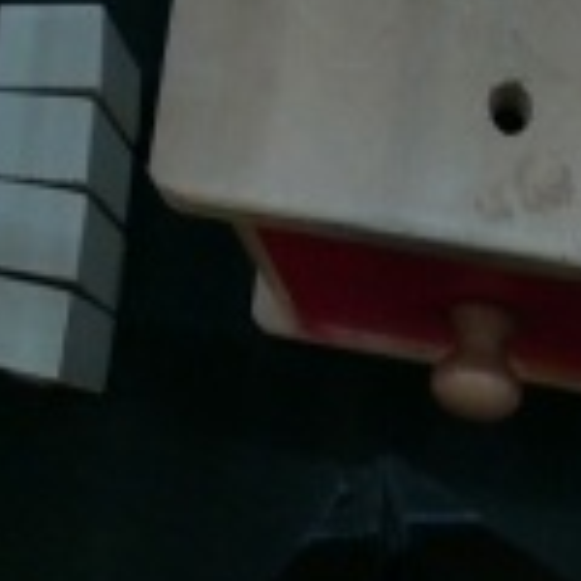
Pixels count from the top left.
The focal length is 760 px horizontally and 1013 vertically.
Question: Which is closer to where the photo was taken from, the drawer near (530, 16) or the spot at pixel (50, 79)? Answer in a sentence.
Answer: The drawer near (530, 16) is in front.

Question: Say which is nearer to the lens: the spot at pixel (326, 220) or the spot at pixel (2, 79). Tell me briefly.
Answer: the spot at pixel (326, 220)

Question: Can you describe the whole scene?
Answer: A pale wooden box with a hole in its top and a red-fronted drawer with a round wooden knob sits at the upper right. To its left is a row of four grey blocks. The background is very dark, and a dark, hard-to-identify shape is at the bottom edge.

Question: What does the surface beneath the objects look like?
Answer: A dark, nearly black surface

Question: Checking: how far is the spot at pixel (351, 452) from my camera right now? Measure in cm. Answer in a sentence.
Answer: It's about 25.6 cm away.

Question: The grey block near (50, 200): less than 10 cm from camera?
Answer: No

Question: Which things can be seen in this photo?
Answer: Grey blocks, a wooden box with a red drawer, and a dark shape at the bottom

